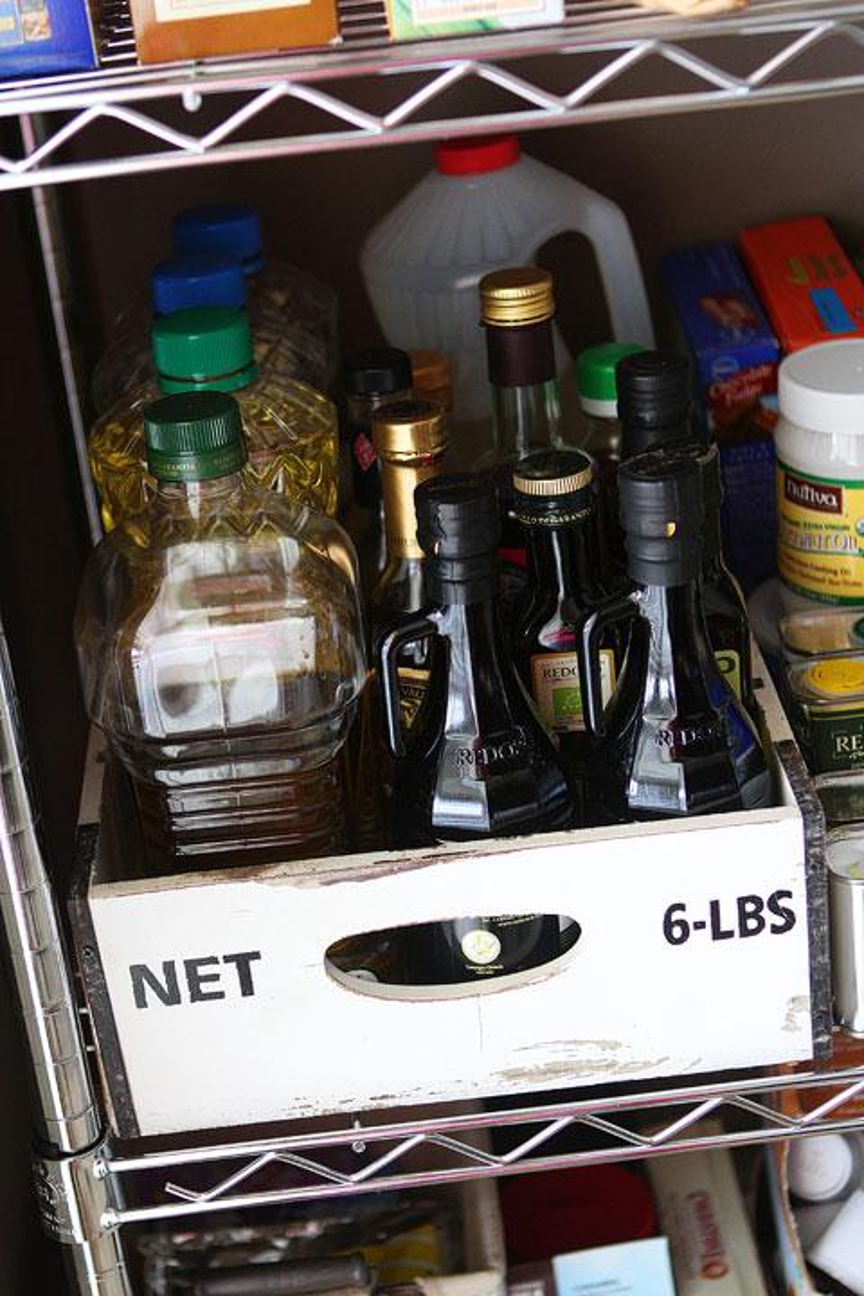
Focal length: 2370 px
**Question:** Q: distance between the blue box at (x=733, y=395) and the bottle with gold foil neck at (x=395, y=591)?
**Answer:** 23 centimetres

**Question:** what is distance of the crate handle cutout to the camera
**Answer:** 107 centimetres

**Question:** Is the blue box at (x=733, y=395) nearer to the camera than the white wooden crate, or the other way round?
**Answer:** The white wooden crate

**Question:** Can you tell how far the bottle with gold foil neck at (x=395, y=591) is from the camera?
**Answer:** 112 centimetres

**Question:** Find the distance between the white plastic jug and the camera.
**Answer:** 125 centimetres

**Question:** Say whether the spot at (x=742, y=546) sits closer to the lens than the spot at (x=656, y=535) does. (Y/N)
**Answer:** N

